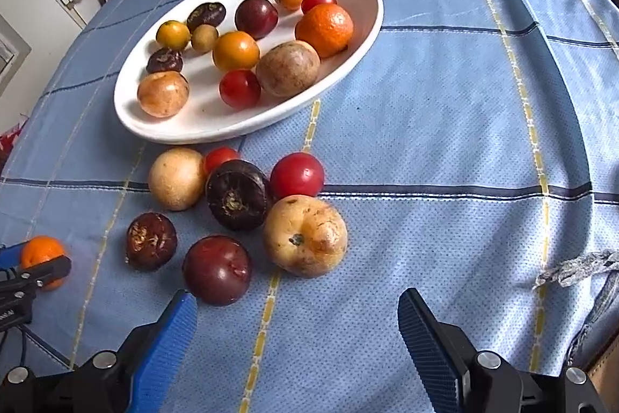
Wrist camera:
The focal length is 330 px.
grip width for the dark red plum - 3.8 centimetres
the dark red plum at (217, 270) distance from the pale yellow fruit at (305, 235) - 4.9 centimetres
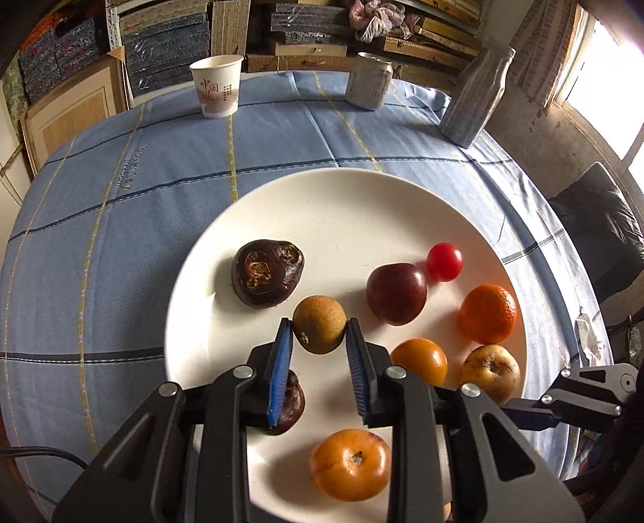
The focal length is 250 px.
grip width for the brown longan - 2.5 centimetres
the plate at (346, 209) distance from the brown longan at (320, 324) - 11.5 centimetres
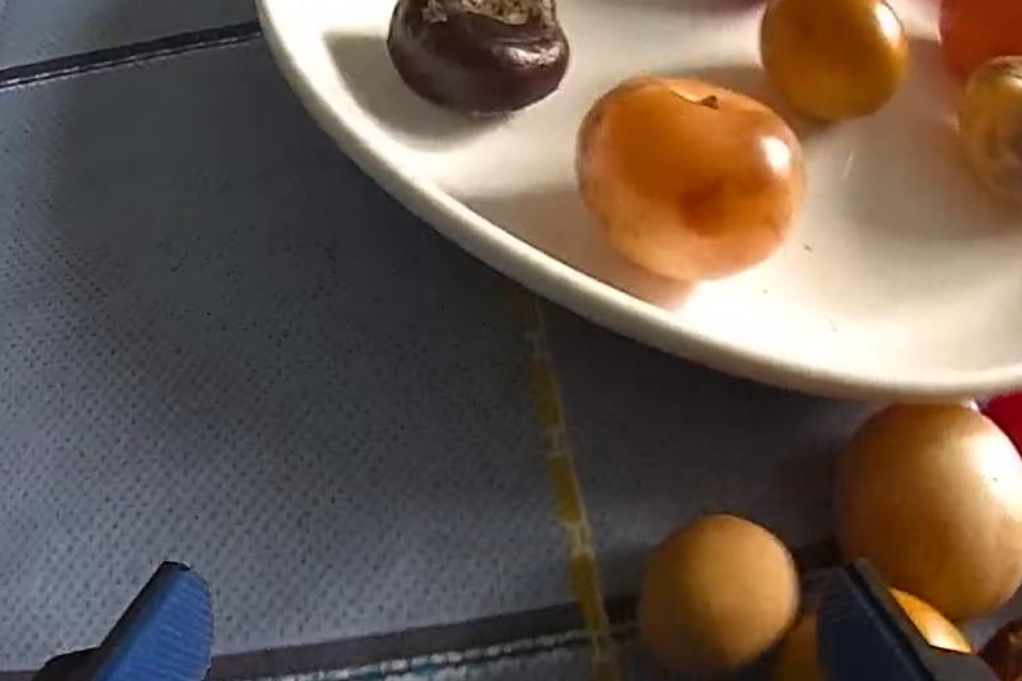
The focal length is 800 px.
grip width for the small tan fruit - 2.9 centimetres
